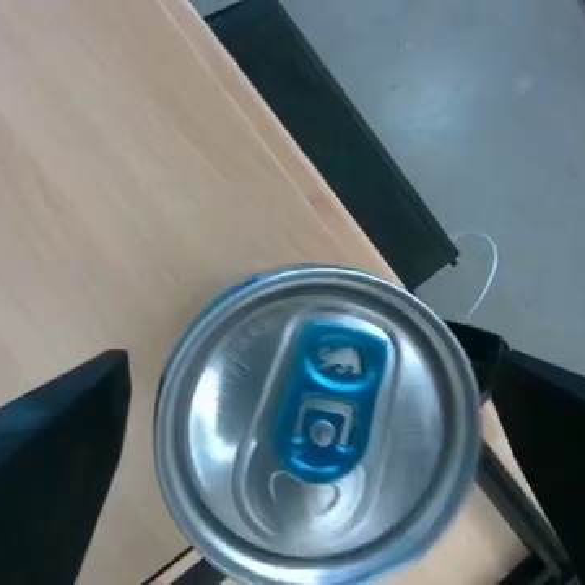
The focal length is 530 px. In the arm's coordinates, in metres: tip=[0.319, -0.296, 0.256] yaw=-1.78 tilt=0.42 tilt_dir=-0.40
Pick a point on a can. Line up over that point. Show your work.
Can: pixel (319, 403)
Spot straight below the gripper: (301, 364)
Gap right in the image ≈ 0.005 m
Gap up in the image ≈ -0.010 m
Image right, in the arm's axes = (cos(yaw), sin(yaw)) = (cos(-1.78), sin(-1.78)) = (-0.208, -0.978)
Image up, in the arm's axes = (-sin(yaw), cos(yaw)) = (0.978, -0.208)
Move = gap right × image right + gap up × image up = 0.005 × (-0.208, -0.978) + (-0.010) × (0.978, -0.208) = (-0.011, -0.003) m
New position = tip + move = (0.319, -0.296) + (-0.011, -0.003) = (0.308, -0.299) m
Distance to move = √((-0.011)² + (-0.003)²) = 0.011 m
Lined up before the move (within 0.02 m)? 0.011 < 0.02, so yes
